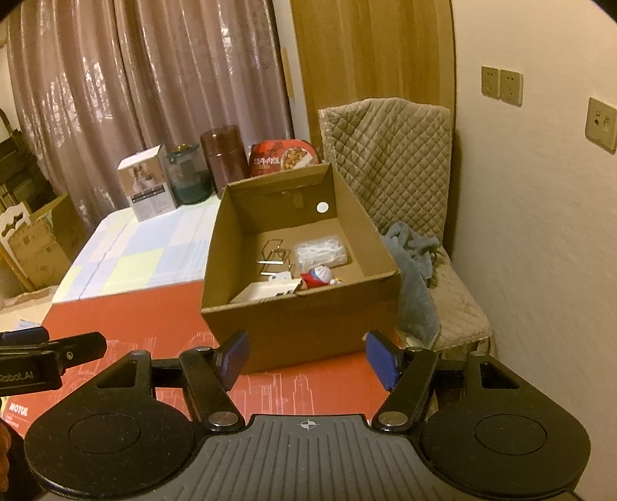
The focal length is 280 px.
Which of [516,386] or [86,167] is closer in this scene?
[516,386]

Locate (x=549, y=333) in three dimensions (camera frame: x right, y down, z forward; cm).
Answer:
(63.2, 17.2, 54.3)

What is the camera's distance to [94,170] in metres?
1.42

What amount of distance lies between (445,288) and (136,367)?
0.89 meters

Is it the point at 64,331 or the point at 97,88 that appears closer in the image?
the point at 64,331

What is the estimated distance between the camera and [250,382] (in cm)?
35.1

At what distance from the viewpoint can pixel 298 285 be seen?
17.13 inches

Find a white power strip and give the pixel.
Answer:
(266,291)

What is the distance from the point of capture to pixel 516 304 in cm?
68.8

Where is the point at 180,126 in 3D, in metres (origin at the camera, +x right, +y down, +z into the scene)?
(-0.718, -0.799, 1.387)

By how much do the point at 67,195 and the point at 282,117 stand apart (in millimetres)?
1240

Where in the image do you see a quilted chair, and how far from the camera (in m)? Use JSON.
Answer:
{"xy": [390, 154], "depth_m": 0.789}

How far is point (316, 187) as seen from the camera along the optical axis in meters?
0.56

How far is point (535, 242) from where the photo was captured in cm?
57.1

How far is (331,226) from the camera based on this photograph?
59.0cm

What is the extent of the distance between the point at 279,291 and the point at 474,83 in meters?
0.81

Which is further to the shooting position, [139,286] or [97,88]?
[97,88]

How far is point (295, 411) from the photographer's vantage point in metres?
0.32

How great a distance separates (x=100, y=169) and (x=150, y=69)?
724 millimetres
